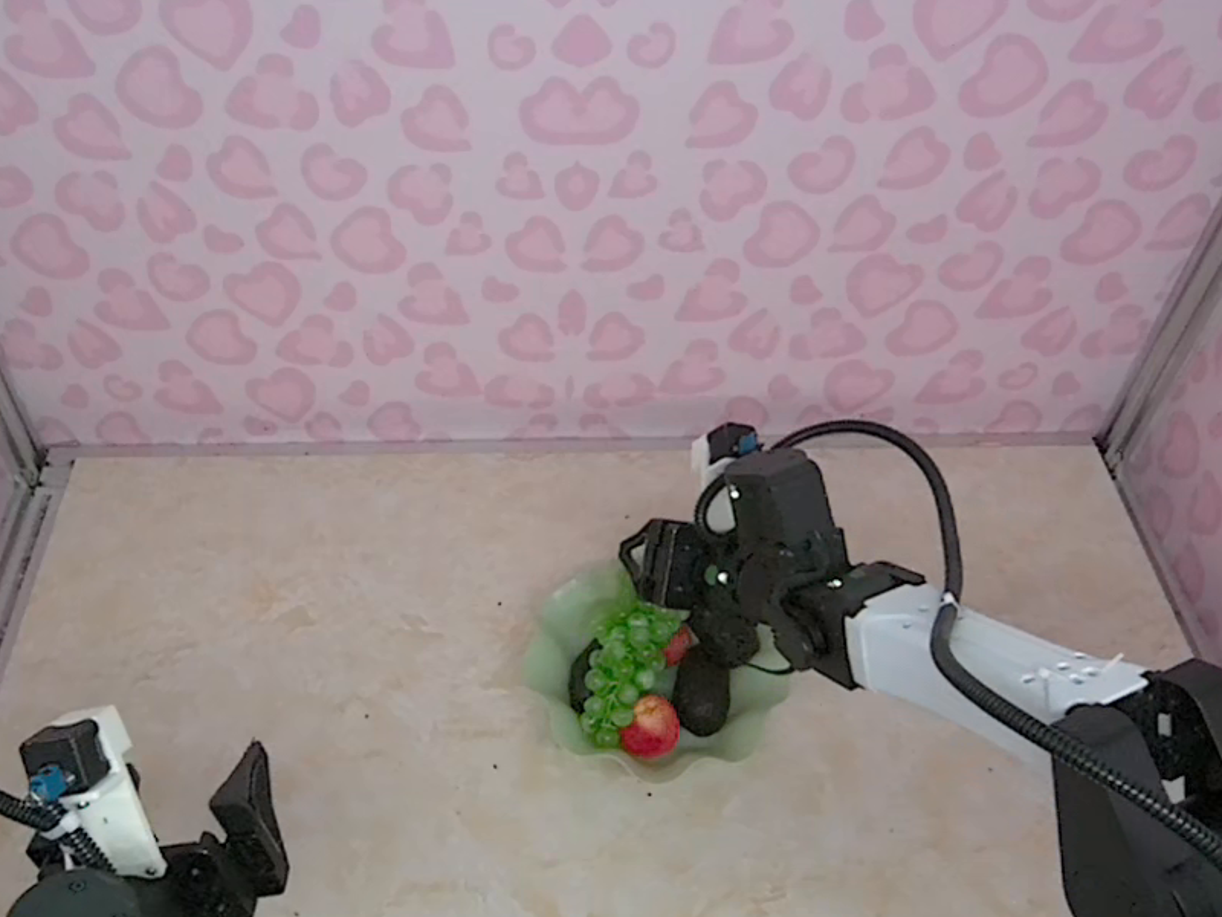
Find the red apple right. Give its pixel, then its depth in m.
(654, 729), 0.961 m
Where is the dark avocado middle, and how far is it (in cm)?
(701, 694), 96.8 cm
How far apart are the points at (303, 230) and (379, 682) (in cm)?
42.7
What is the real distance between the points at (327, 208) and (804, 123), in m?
0.431
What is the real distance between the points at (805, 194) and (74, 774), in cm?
81.0
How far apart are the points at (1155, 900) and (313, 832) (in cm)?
64.8
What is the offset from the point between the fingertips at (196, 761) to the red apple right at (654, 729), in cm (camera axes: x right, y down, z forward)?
31.2, 2.3, 26.5
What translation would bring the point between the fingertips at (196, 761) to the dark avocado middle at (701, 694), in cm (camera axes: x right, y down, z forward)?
35.3, -0.6, 27.2
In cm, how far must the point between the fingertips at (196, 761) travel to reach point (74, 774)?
14.2
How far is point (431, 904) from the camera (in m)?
0.908
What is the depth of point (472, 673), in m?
1.053
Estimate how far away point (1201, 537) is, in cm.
113.9
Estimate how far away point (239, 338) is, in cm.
115.7
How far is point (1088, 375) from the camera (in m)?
1.202
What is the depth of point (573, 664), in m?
1.014
